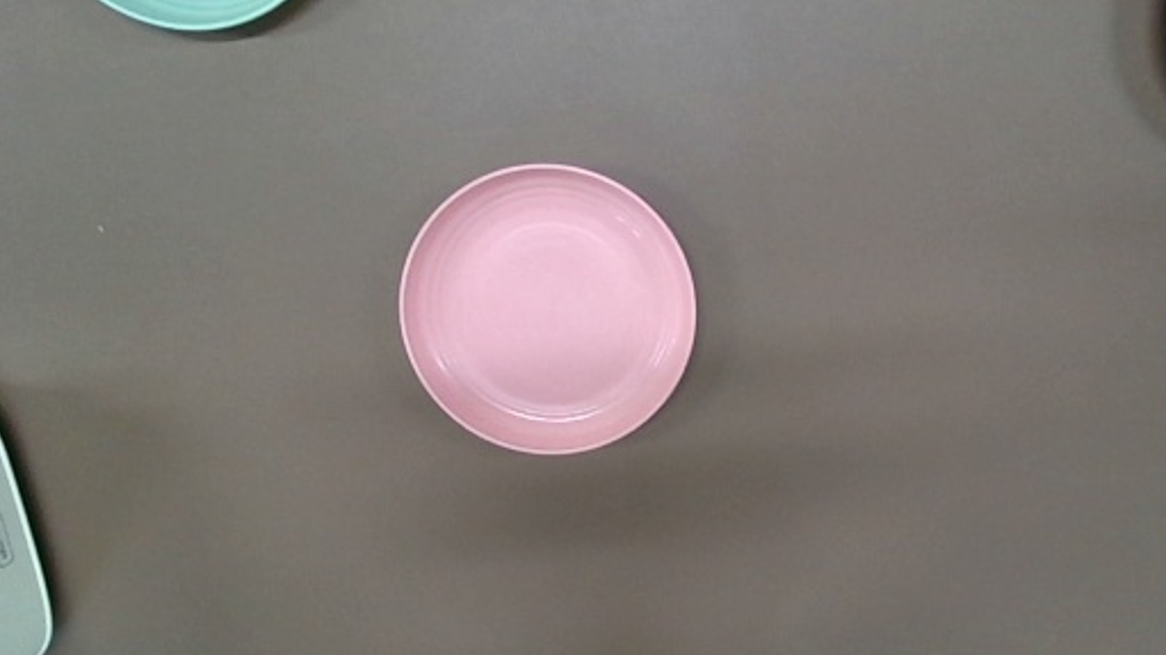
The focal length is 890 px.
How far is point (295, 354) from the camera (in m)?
0.624
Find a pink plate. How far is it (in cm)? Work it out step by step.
Location: (548, 304)
Edge pixels: (400, 309), (694, 309)
Span in pixels = 694 - 400 = 294 px
Physical span ~ 19.7 cm
Distance = focal length * physical span / span in pixels = 890 * 19.7 / 294 = 59.6 cm
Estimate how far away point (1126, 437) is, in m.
0.646
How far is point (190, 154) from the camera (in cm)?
58.8
